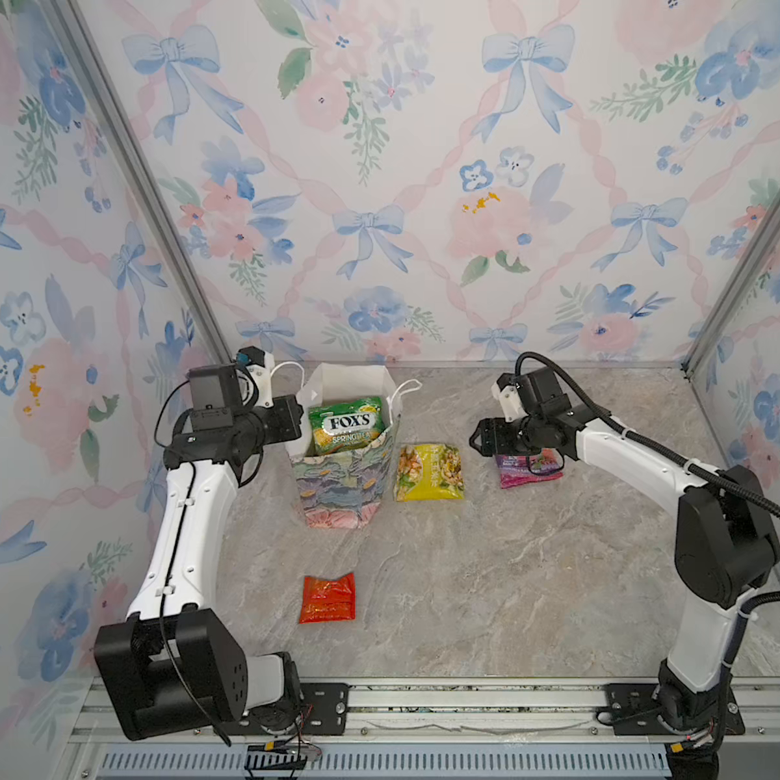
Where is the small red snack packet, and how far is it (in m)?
(322, 600), 0.847 m
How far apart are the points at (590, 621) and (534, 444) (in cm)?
33.3
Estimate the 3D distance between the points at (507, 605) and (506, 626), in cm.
3.8
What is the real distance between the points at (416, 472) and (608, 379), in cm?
55.5
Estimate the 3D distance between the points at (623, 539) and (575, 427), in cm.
39.6
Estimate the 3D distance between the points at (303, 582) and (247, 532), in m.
0.161
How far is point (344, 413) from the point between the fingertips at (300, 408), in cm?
8.2
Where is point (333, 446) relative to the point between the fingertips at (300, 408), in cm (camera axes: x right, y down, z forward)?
4.9, 6.5, 2.7
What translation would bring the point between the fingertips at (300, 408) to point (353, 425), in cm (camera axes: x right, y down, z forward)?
8.1, 3.0, 4.8
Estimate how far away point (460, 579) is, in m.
0.889
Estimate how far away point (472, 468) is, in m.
1.042
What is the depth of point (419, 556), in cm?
91.4
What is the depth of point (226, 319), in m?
1.156
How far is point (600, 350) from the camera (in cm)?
124.7
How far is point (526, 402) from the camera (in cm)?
76.9
